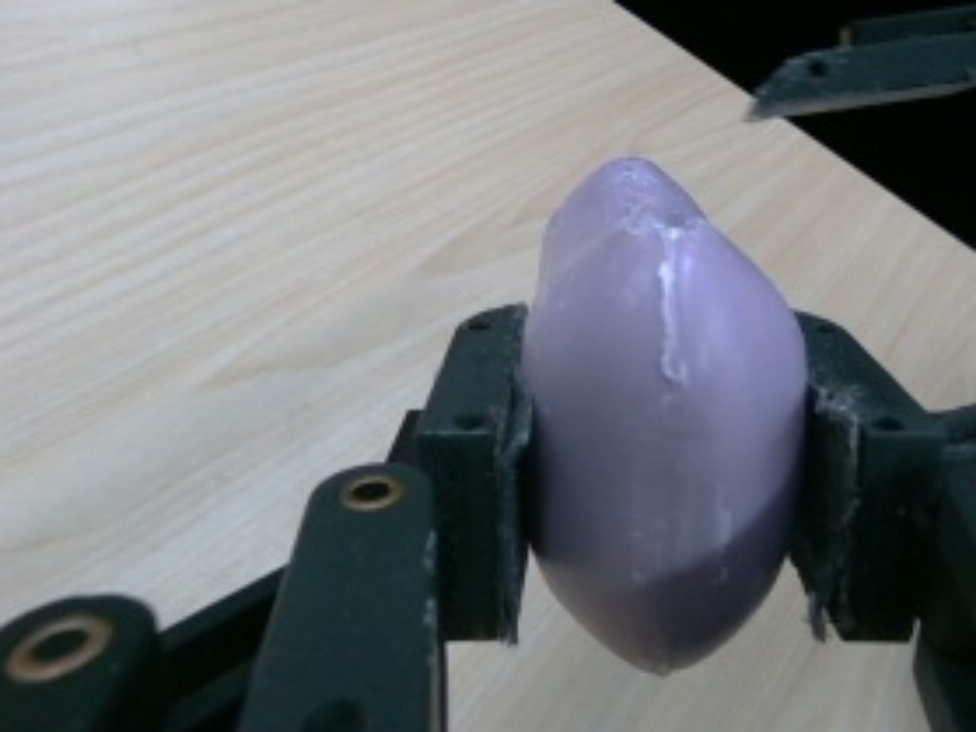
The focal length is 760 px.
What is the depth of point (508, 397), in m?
0.082
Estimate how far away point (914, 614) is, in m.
0.077
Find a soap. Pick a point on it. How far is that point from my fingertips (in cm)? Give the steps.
Where the fingertips would meet: pixel (649, 365), depth ≈ 11.4 cm
Soap: pixel (662, 344), depth ≈ 7.4 cm
Ahead = object depth − fingertip depth = 7.4 − 11.4 = -4.0 cm
Right of the fingertips ≈ -0.2 cm
Down from the fingertips ≈ -0.5 cm
Total distance = √(ahead² + right² + down²) = √((-4.0)² + (-0.2)² + (-0.5)²) = 4.0 cm
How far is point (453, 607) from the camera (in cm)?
7.7
